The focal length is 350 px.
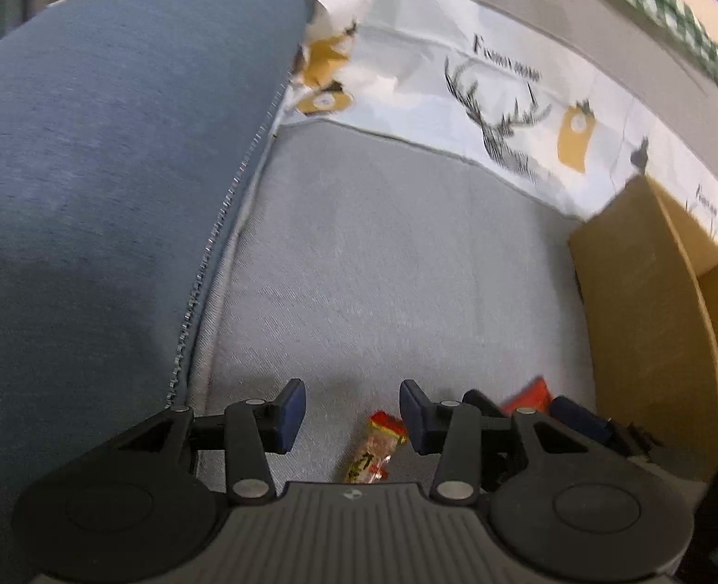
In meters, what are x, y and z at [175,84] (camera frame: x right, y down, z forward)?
(-0.073, -0.084, 0.107)

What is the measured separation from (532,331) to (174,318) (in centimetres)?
26.3

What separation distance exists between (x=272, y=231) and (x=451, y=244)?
0.482 ft

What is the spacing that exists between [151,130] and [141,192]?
0.081 feet

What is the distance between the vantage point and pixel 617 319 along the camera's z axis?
0.839ft

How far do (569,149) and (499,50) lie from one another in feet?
0.630

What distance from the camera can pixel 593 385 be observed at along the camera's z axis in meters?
0.261

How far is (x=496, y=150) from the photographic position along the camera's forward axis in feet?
1.302

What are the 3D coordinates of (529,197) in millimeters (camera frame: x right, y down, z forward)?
(200, -112, 364)

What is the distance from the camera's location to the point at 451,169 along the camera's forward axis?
331 mm

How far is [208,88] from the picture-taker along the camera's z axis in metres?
0.129

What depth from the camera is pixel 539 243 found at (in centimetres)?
32.8

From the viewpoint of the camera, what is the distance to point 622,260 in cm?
26.2

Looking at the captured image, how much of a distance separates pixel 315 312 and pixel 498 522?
0.612ft

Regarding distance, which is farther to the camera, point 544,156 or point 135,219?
point 544,156

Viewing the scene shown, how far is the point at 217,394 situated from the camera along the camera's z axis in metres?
0.183

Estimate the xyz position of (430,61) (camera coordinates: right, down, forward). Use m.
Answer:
(0.095, -0.306, 0.382)

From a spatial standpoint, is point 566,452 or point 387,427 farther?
point 387,427

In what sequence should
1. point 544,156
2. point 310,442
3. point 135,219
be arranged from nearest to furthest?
point 135,219 < point 310,442 < point 544,156

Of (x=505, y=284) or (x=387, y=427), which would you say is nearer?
(x=387, y=427)

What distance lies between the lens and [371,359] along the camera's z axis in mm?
219

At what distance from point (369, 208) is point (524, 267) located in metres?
0.156

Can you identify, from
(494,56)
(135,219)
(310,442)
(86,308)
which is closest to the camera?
(86,308)
